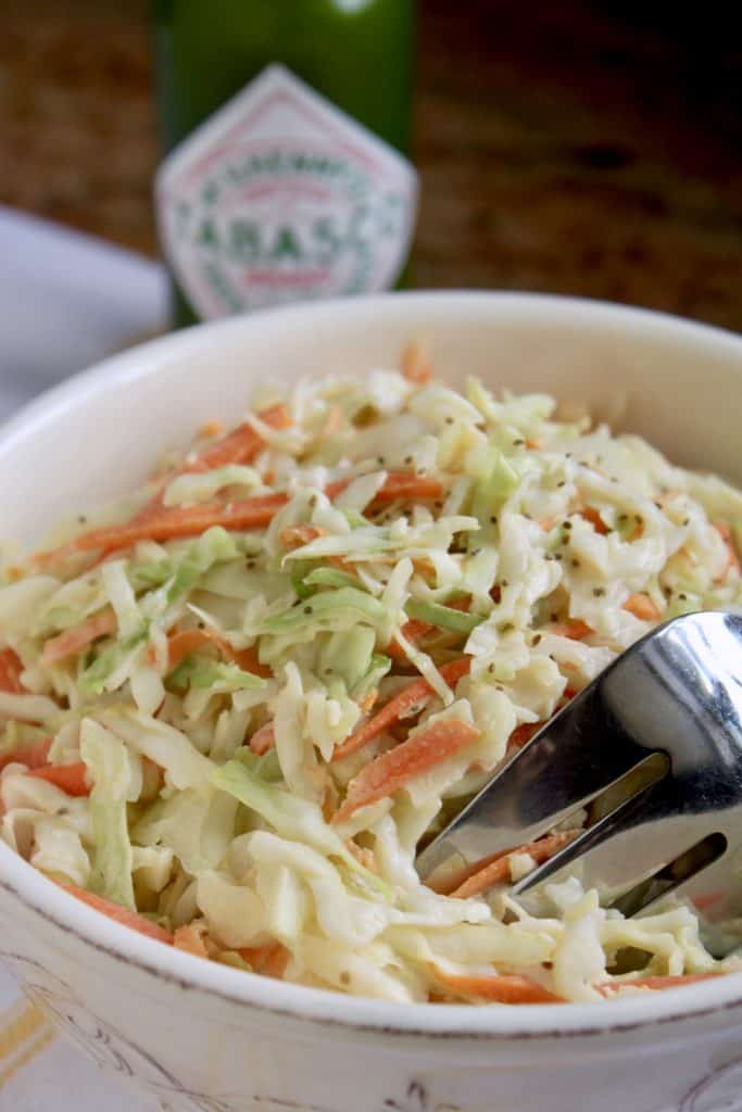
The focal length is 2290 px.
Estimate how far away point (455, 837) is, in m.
0.255
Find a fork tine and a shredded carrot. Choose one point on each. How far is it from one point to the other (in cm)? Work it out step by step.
Fork tine: at (540, 786), depth ≈ 25.4 cm
Shredded carrot: at (223, 516), depth ≈ 28.2 cm
Offset in the image plane ≈ 4.8 cm
Depth offset = 28.2 − 25.4 = 2.8 cm
Total distance = √(offset in the image plane² + depth offset²) = √(4.8² + 2.8²) = 5.6 cm
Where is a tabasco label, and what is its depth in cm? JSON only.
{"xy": [283, 201], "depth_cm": 39.7}
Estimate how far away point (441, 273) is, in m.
0.505
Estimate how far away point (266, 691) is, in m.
0.262
